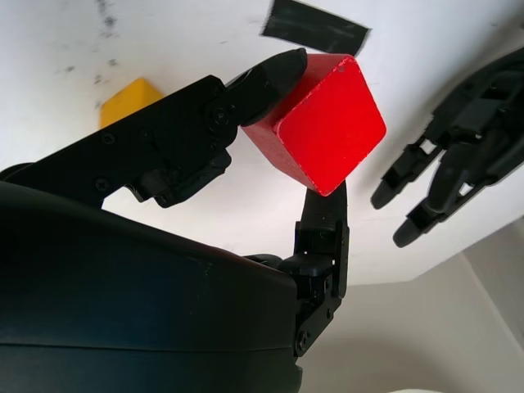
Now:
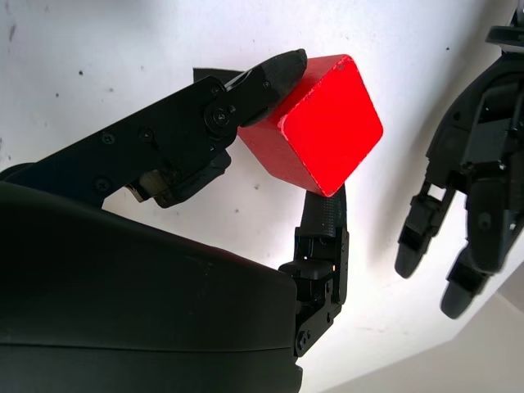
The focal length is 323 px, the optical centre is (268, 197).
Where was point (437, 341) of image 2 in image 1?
[395, 277]
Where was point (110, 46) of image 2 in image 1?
out of view
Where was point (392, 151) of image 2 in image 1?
[409, 103]
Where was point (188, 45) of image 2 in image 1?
out of view
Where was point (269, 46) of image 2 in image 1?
out of view
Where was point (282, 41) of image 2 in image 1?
out of view
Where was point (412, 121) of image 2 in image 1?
[434, 82]
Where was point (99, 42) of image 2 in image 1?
out of view
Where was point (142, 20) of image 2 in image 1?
out of view
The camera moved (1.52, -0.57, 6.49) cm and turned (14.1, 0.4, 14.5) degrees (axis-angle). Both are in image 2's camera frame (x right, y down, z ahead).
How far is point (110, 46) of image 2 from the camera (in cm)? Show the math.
In image 1: out of view, so can't triangulate
Depth by eye ~ 15.9 cm
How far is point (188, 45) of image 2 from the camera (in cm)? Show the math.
In image 1: out of view, so can't triangulate
Depth by eye ~ 17.3 cm
